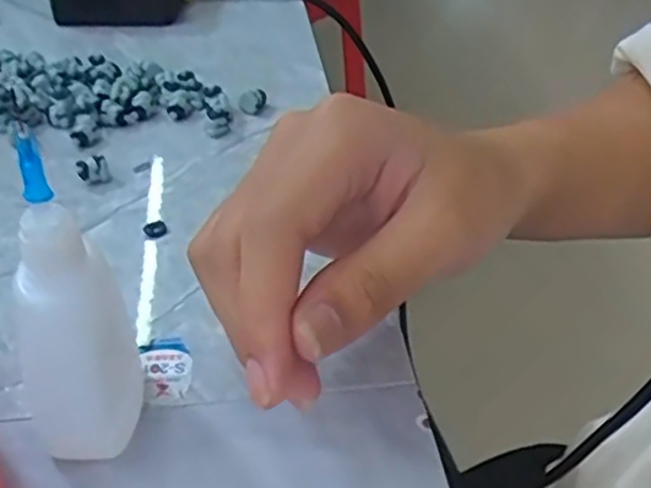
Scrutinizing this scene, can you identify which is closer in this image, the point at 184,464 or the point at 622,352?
the point at 184,464

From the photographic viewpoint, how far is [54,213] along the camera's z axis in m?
0.185

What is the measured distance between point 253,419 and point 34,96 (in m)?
0.232

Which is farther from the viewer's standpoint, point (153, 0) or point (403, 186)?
point (153, 0)

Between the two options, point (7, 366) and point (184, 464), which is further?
point (7, 366)

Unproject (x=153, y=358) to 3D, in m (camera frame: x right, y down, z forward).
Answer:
(-0.059, 0.040, 0.259)

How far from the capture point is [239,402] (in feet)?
0.808

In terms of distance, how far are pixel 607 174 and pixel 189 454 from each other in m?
0.190

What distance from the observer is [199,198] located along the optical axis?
0.336 m

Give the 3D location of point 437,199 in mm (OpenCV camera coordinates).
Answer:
(30, -12, 207)

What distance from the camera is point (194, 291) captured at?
0.285m

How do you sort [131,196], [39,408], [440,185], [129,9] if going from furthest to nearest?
[129,9]
[131,196]
[39,408]
[440,185]

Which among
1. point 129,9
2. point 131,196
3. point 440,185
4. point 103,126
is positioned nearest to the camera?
point 440,185

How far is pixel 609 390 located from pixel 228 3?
1.139 ft

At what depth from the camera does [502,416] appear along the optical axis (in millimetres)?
471

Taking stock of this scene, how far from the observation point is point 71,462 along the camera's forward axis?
225mm

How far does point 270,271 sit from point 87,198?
0.172 metres

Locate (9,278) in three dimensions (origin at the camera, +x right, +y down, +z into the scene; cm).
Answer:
(-12.3, 1.4, 29.0)

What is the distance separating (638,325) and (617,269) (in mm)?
38

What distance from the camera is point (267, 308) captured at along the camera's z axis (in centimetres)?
18.3

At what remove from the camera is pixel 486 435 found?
0.472 meters

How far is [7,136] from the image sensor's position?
1.191ft

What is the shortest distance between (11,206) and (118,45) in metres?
0.157
